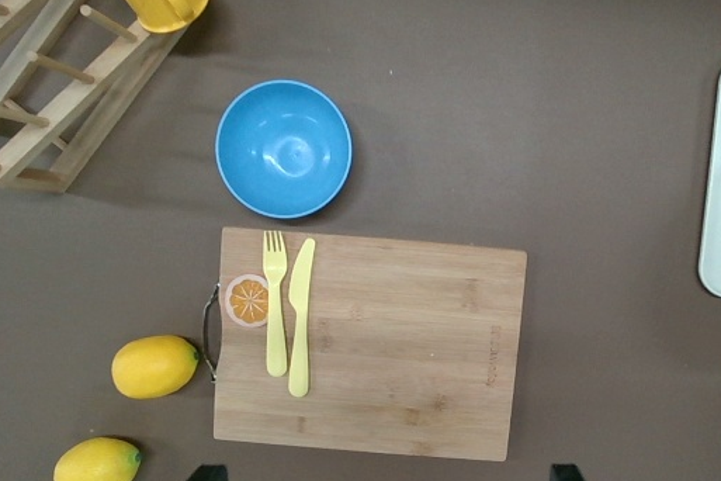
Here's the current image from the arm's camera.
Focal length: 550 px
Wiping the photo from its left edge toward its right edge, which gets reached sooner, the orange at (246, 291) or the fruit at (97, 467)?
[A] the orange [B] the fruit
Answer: B
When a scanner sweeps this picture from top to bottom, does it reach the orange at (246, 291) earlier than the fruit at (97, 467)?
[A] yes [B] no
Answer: A
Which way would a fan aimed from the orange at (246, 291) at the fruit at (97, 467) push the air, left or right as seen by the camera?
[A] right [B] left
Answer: B
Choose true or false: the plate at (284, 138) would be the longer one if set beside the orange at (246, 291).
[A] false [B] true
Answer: B
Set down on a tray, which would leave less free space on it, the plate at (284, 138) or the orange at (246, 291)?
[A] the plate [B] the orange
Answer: A
